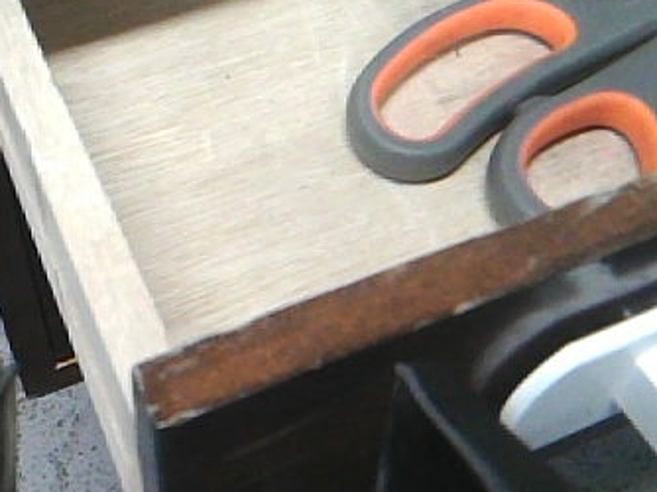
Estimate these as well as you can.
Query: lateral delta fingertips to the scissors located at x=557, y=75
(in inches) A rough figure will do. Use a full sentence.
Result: The left/right gap between the gripper fingers and the scissors located at x=557, y=75 measures 4 in to the right.
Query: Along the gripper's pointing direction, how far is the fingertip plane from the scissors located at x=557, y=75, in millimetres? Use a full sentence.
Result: The forward offset of the scissors located at x=557, y=75 from the gripper's fingertips along the approach axis is 140 mm.
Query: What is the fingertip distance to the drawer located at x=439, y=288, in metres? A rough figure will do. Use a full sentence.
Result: The drawer located at x=439, y=288 sits 0.03 m from the gripper's fingertips.
